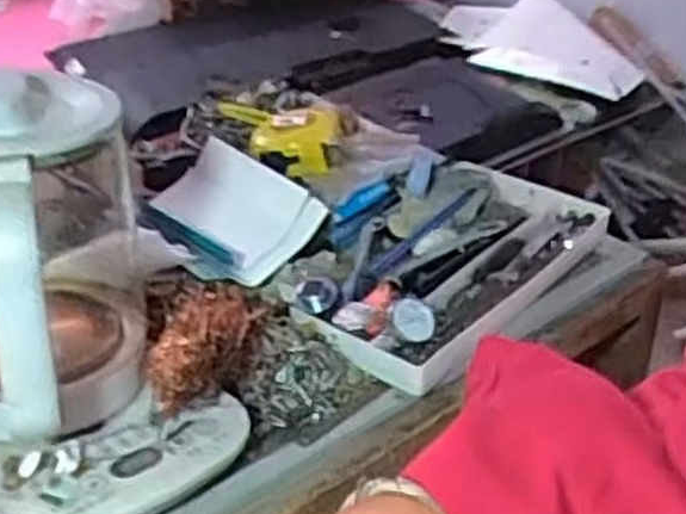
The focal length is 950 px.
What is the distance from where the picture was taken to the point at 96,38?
2.224m

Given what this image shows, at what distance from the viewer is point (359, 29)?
7.065 feet

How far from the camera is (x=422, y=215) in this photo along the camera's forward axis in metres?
0.786

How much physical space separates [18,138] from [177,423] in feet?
0.644

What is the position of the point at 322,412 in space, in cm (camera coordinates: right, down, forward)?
(-1.3, 10.3, 63.0)

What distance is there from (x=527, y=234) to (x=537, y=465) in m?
0.464

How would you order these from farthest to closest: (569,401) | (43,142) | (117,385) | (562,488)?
(117,385)
(43,142)
(569,401)
(562,488)

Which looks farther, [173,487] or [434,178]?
[434,178]

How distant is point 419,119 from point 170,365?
4.587 ft

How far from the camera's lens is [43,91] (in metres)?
0.567

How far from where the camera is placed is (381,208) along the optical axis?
0.769 meters

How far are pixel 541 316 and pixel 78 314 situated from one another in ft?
1.104

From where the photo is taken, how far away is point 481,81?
2031mm

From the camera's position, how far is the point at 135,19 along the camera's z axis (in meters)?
2.236

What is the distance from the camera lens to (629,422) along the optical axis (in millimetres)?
352

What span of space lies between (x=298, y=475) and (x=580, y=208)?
35.1 cm

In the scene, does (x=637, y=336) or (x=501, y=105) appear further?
(x=501, y=105)

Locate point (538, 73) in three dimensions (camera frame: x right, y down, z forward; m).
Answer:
(0.428, -0.401, 2.112)

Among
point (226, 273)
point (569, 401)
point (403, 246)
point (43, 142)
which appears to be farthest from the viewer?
point (403, 246)

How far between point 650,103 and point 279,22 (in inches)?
36.35

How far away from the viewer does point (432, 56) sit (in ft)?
7.046

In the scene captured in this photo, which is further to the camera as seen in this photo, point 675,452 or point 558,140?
point 558,140

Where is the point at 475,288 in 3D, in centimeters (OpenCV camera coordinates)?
(10.0, 2.4, 72.3)
